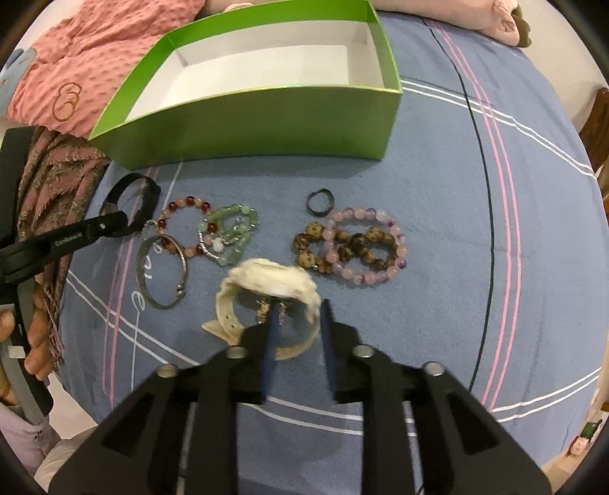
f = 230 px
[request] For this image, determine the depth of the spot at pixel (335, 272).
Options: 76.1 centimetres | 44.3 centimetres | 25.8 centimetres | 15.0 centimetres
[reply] 15.0 centimetres
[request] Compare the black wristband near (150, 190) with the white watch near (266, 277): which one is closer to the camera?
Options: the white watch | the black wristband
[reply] the white watch
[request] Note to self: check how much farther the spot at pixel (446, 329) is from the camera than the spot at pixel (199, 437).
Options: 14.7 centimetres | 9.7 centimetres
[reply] 9.7 centimetres
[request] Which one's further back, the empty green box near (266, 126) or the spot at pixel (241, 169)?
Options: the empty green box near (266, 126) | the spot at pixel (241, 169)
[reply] the spot at pixel (241, 169)
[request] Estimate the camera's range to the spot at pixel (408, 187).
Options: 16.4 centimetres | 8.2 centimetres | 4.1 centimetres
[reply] 16.4 centimetres
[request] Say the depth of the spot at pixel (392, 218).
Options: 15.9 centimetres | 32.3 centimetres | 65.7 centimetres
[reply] 15.9 centimetres
